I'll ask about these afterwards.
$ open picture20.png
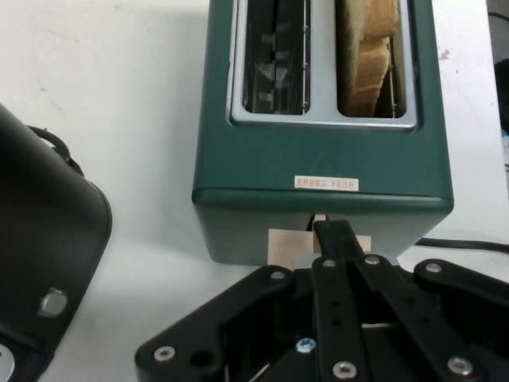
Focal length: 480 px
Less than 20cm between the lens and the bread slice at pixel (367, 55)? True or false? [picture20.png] false
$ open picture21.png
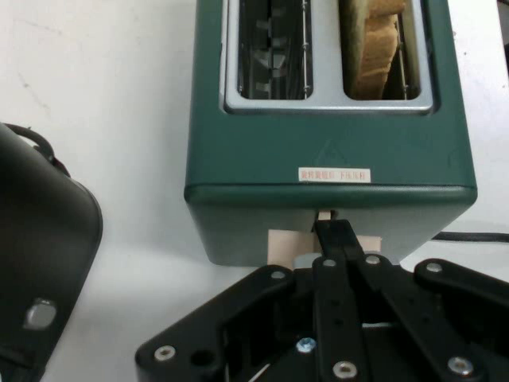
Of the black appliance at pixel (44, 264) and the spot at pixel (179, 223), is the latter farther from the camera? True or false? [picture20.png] true
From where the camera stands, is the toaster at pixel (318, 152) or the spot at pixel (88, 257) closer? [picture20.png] toaster at pixel (318, 152)
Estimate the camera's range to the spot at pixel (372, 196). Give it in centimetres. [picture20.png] 22.6
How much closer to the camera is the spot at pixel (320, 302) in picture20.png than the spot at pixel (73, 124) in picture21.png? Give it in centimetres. 26.6
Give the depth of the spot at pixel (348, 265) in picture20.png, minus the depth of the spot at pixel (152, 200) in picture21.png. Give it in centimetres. -20.9
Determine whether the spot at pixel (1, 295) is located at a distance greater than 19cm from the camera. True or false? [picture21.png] true
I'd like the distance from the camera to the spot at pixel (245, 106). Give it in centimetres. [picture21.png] 21.5
